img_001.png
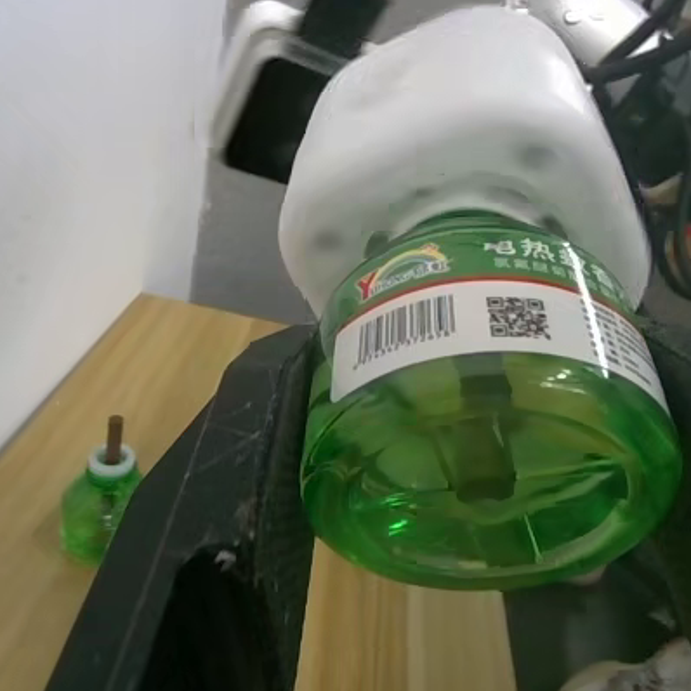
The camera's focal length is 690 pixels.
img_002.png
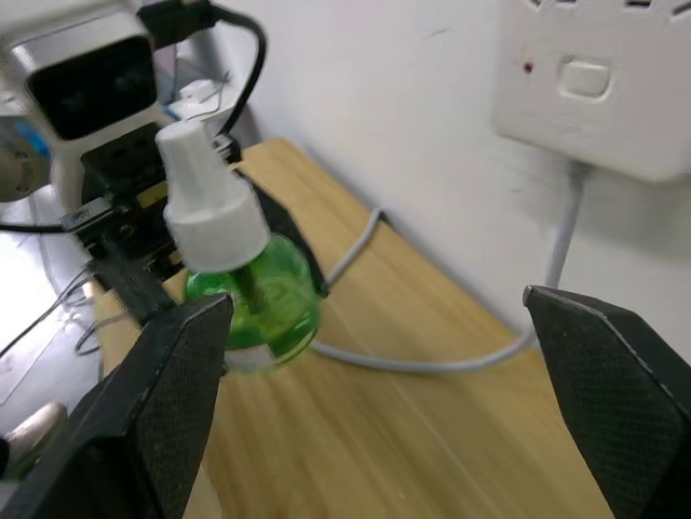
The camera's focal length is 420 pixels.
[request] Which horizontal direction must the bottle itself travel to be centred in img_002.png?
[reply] right
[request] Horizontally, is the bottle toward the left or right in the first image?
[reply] right
